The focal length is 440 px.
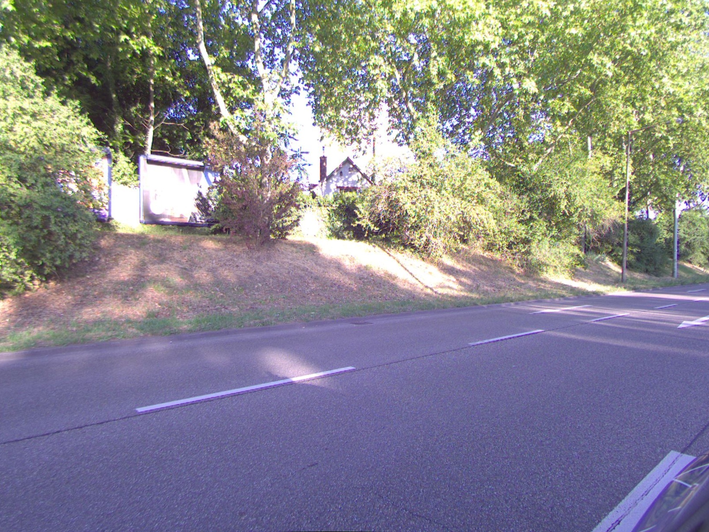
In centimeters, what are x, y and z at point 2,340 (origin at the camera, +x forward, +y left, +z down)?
(703, 583, 119)

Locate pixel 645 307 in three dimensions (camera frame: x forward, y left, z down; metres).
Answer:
(15.62, -9.98, 1.38)

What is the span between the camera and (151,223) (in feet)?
61.8

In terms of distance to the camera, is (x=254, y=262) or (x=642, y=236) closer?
(x=254, y=262)

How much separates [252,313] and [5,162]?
591 centimetres

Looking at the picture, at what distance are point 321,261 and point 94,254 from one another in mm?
7836

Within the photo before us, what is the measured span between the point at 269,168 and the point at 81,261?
636cm

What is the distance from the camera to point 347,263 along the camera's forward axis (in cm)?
1791

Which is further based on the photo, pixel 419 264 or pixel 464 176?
pixel 464 176

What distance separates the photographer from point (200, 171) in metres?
20.2

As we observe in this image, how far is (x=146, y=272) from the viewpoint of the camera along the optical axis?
40.2ft

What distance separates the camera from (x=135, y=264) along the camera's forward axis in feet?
40.7

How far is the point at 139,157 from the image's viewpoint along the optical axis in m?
18.3

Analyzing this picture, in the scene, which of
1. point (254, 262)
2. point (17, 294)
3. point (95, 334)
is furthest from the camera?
point (254, 262)

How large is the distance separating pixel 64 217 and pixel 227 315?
13.6ft

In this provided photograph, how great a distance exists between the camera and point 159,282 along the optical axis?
12.0m

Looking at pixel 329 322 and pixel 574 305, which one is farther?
pixel 574 305

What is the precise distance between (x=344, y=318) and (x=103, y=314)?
18.4ft

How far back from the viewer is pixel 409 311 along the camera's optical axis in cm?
1297

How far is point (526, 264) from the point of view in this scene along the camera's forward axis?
2603 cm

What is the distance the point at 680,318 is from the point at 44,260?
631 inches

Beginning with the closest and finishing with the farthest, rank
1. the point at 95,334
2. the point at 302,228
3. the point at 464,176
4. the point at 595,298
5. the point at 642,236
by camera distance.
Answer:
the point at 95,334, the point at 595,298, the point at 464,176, the point at 302,228, the point at 642,236

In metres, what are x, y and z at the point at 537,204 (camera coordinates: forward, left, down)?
(27.62, -11.26, -3.65)
